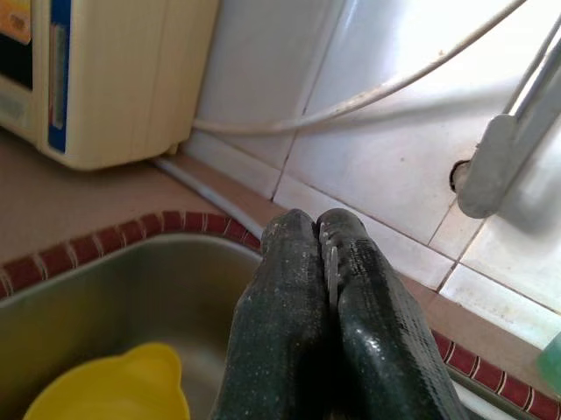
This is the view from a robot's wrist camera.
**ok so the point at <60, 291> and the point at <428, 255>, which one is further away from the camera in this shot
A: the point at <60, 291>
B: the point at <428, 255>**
B

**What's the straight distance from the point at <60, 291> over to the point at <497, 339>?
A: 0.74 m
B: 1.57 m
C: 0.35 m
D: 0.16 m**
C

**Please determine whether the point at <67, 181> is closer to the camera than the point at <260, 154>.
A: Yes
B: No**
A

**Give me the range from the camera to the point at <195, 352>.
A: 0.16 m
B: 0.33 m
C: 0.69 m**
B

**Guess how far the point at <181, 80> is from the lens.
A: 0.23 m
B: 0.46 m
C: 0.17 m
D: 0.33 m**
D

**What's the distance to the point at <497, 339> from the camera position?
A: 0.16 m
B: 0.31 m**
B

